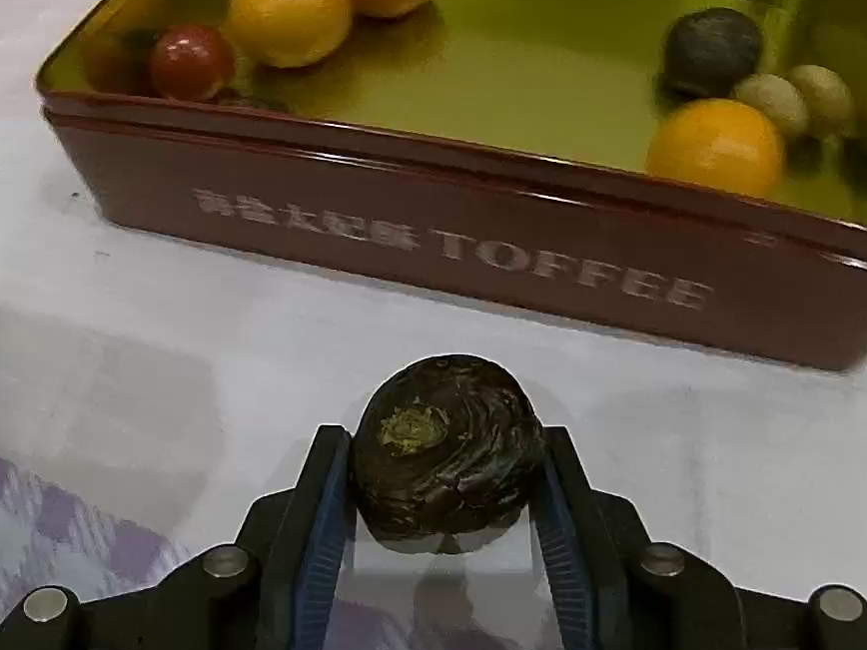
<question>Given a 74 millimetres finger opening, is the dark wrinkled fruit at x=446, y=454 too wide? True or false?</question>
<answer>False.</answer>
<question>Which way must the cloth at x=120, y=449 move to be centred horizontally in the photo, right or left?</question>
<answer>Right.</answer>
<question>With the cloth at x=120, y=449 as the goal, is the required motion of the dark wrinkled fruit at x=446, y=454 to the left or to the right in the image?</question>
<answer>Left.</answer>
